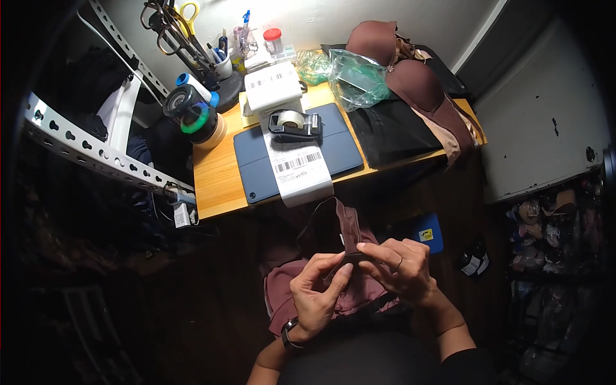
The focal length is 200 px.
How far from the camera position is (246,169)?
38.0 cm

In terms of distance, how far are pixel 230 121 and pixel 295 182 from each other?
0.23m

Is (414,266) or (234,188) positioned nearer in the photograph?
(414,266)

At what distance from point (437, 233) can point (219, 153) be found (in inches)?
27.13

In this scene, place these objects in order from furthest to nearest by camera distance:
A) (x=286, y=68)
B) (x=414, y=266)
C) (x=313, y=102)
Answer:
1. (x=313, y=102)
2. (x=286, y=68)
3. (x=414, y=266)

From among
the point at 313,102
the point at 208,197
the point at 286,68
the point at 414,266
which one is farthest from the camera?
the point at 313,102

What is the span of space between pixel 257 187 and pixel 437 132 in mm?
428

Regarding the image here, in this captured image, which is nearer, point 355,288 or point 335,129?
point 335,129

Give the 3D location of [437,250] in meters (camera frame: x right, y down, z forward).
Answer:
(0.417, 0.191, 0.562)

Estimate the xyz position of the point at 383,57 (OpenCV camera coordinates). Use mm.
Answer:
(161, -324, 362)

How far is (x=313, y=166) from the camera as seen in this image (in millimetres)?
375

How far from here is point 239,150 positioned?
390 millimetres

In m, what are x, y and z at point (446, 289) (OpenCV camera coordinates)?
(0.856, 0.618, 0.965)

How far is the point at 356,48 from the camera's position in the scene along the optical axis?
0.38 m

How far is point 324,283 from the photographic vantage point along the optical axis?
0.23m

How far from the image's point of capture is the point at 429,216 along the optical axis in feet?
2.01

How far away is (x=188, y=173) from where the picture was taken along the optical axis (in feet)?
1.58

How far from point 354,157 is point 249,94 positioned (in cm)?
24.1

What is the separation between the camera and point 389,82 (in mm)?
398

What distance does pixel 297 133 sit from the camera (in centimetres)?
35.7

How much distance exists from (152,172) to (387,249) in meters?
0.42

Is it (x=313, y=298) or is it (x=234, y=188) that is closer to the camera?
(x=313, y=298)

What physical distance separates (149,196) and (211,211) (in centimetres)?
28.3
